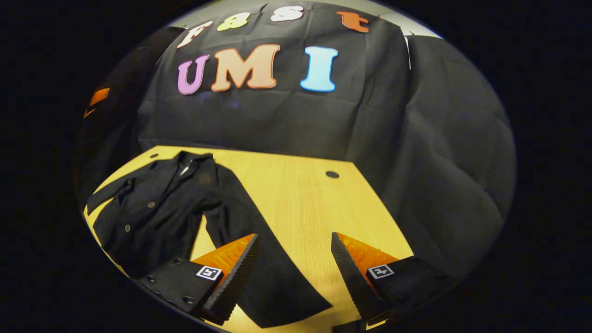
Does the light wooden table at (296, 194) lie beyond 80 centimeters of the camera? no
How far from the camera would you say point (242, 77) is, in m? It's roughly 0.565 meters from the lens.
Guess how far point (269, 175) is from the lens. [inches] 19.3 inches.
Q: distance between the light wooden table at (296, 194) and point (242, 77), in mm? My estimate is 706 millimeters.
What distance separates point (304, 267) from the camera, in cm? Approximately 21.7 centimeters.
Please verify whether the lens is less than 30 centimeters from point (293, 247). yes
